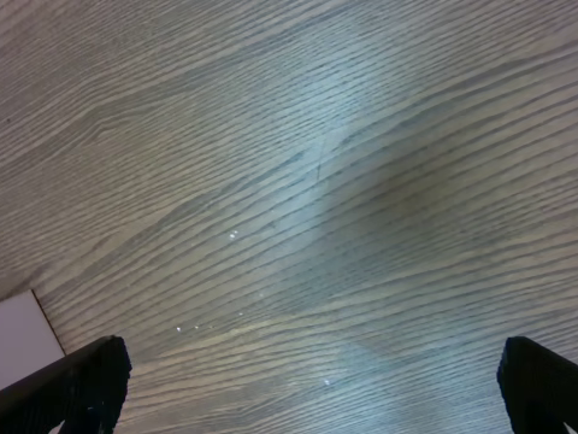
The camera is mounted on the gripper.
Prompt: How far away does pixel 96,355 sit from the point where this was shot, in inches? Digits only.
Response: 3.4

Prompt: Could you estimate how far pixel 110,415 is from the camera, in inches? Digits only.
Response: 3.6

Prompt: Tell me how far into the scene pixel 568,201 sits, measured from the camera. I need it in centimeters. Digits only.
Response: 27.7

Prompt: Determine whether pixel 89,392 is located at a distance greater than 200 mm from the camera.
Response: Nope.

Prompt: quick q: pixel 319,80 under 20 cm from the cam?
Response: Nope.

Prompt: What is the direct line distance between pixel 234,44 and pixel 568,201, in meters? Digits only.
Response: 0.279

